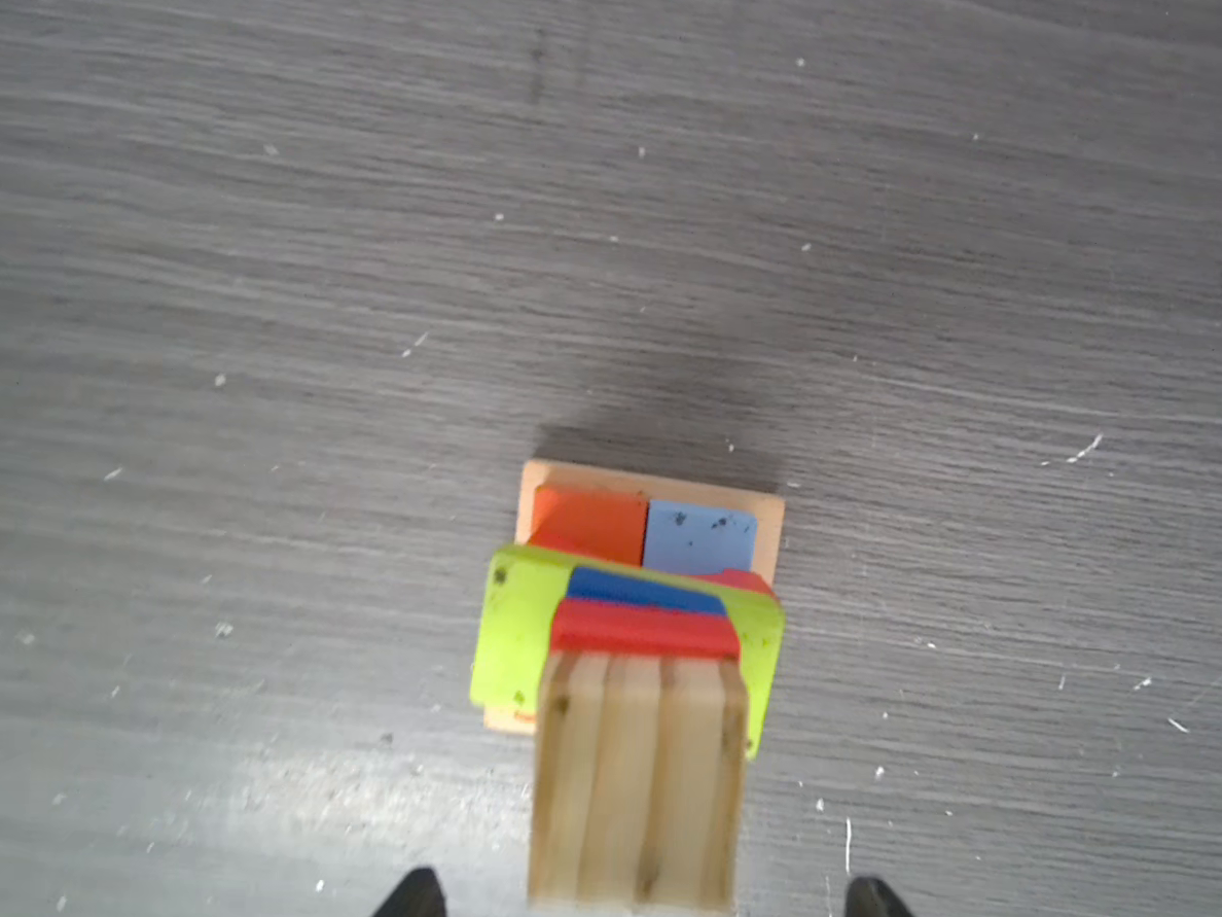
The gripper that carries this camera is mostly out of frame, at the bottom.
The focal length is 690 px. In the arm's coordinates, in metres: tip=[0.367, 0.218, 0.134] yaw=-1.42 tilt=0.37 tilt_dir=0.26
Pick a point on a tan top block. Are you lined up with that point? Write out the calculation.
Tan top block: at (636, 780)
Going straight down, the gripper lands at: (648, 882)
Error right in the image: about -0.002 m
Error up in the image: about 0.013 m
Image right, in the arm's axes = (cos(yaw), sin(yaw)) = (cos(-1.42), sin(-1.42)) = (0.150, -0.989)
Image up, in the arm's axes = (-sin(yaw), cos(yaw)) = (0.989, 0.150)
Move = error right * image right + error up * image up = -0.002 * (0.150, -0.989) + 0.013 * (0.989, 0.150) = (0.013, 0.004) m
Target = tip + move = (0.367, 0.218) + (0.013, 0.004) = (0.380, 0.222) m
Distance to move = sqrt(0.013^2 + 0.004^2) = 0.014 m
Lined up (within 0.02 m)? 0.014 < 0.02, so yes
